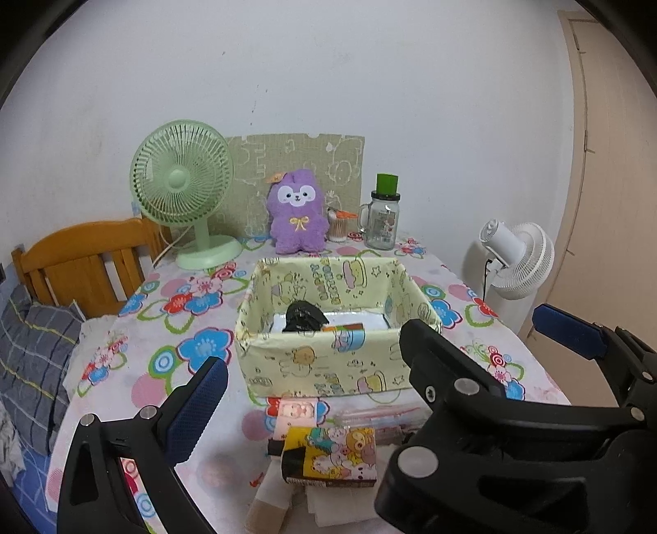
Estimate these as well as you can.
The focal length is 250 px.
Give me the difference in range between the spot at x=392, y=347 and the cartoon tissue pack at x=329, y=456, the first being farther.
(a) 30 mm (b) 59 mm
b

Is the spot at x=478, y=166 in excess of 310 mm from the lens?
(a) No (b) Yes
b

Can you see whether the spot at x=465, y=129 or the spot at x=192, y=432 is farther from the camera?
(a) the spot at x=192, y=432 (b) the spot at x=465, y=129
b

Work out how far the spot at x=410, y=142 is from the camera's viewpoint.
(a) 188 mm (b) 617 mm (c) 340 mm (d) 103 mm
b

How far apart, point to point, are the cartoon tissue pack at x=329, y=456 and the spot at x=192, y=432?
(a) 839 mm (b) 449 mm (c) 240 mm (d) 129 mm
d

